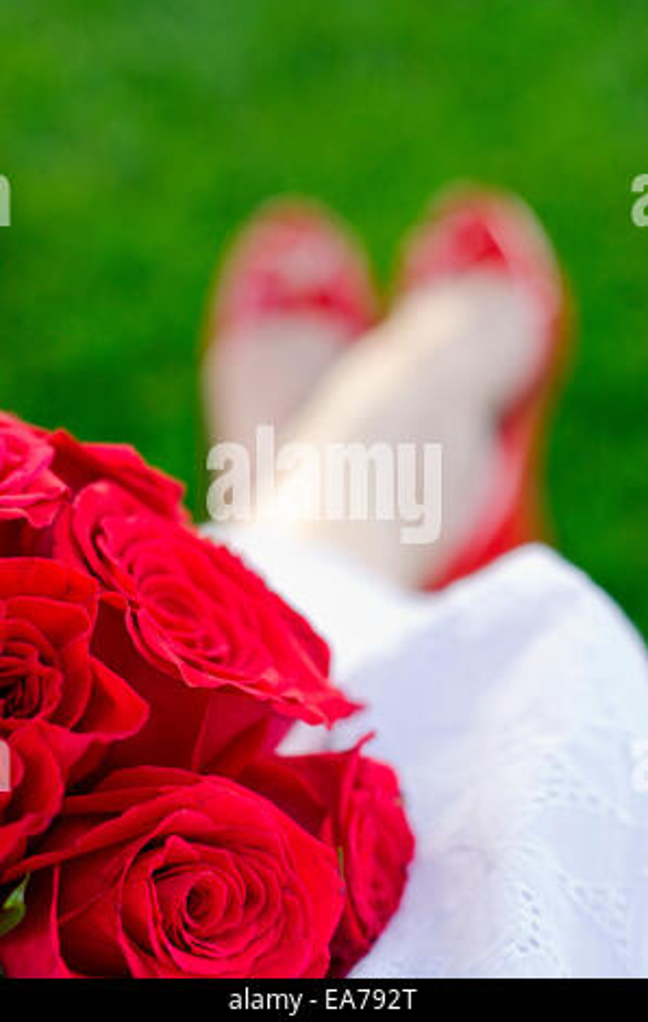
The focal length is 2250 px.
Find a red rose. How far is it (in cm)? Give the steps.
Location: (194, 633)
Opposite edges: (72, 503), (281, 731)
Apparent size = sqrt((281 - 72)^2 + (731 - 503)^2) = 309 px
Real size ≈ 8.1 cm
Depth = focal length * real size / apparent size = 2250 * 8.1 / 309 = 59.0 cm
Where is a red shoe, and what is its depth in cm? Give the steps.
Location: (527, 416)
Opposite edges: (483, 190), (514, 546)
Apparent size = sqrt((514 - 483)^2 + (546 - 190)^2) = 357 px
Real size ≈ 17.3 cm
Depth = focal length * real size / apparent size = 2250 * 17.3 / 357 = 109.0 cm
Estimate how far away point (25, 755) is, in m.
0.566
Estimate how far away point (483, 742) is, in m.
0.664
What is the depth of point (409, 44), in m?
1.295
